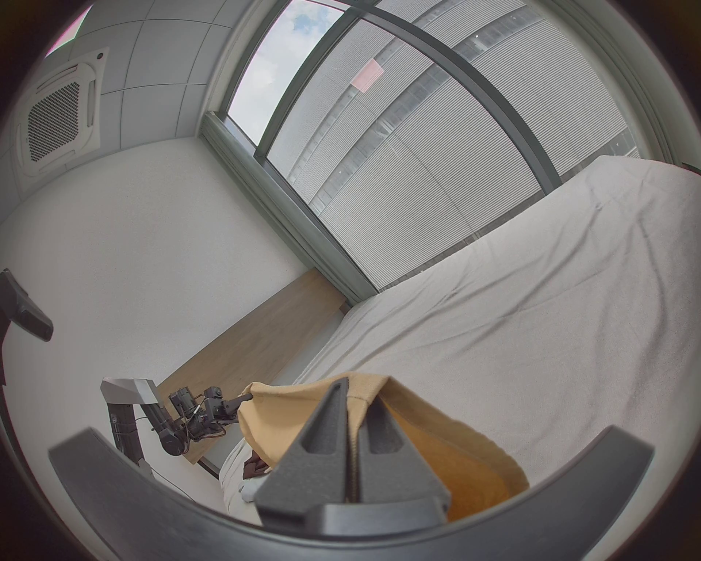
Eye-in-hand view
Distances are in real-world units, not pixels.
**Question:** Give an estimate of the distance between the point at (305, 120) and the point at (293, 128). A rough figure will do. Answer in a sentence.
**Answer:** In the real scene, the point at (305, 120) and the point at (293, 128) are separated by 0.14 m, point to point.

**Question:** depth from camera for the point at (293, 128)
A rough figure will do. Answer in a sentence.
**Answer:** In camera coordinates, the point at (293, 128) has a depth of 1.20 m.

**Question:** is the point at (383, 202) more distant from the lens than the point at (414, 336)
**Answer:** Yep

